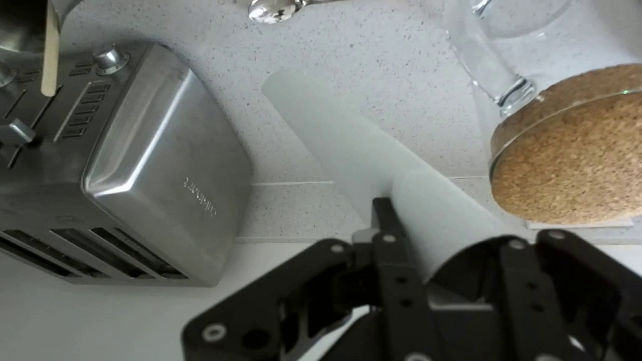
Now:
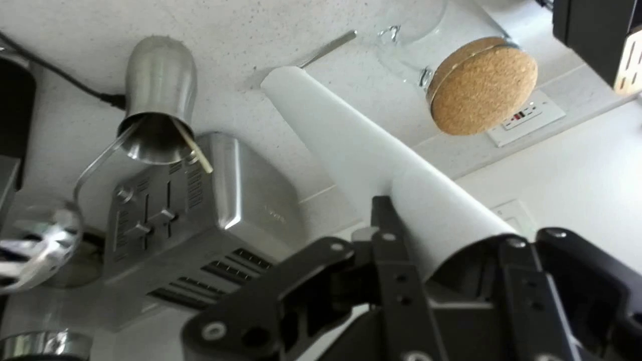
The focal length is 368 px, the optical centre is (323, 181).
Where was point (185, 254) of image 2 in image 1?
[26, 203]
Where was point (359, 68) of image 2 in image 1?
[400, 43]
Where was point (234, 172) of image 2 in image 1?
[161, 113]
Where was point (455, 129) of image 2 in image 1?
[516, 205]
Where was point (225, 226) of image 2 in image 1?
[98, 192]
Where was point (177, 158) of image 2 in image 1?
[15, 45]
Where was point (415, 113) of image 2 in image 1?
[443, 139]
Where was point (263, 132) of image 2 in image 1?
[232, 75]
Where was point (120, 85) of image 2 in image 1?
out of view
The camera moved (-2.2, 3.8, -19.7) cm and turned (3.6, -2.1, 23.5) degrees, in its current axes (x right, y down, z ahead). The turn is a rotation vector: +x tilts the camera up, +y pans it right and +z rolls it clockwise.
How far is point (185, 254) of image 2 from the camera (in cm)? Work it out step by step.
Same point in image 1: (26, 203)
Lens distortion: small
Without the rotation = (26, 203) rotated by (-3.6, 2.1, -23.5) degrees = (80, 338)
Shift in x = 80 - 185 = -105 px
Pixels from centre = 80 - 323 = -243 px
Depth = (focal length × move right - pixels from centre × move ahead) / shift = (368 × (-2.2) - (-243) × (-19.7)) / (-105) = (-809.6 - 4787.1) / (-105) = -5596.7 / (-105) = 53.3 cm
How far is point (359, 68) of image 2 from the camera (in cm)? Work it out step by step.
Same point in image 1: (400, 43)
Lens distortion: small
Without the rotation = (400, 43) rotated by (-3.6, 2.1, -23.5) degrees = (356, 46)
Shift in y = 46 - 68 = -22 px
Pixels from centre = 46 - 181 = -135 px
Depth = (focal length × move down - pixels from centre × move ahead) / shift = (368 × 3.8 - (-135) × (-19.7)) / (-22) = (1398.4 - 2659.5) / (-22) = -1261.1 / (-22) = 57.3 cm
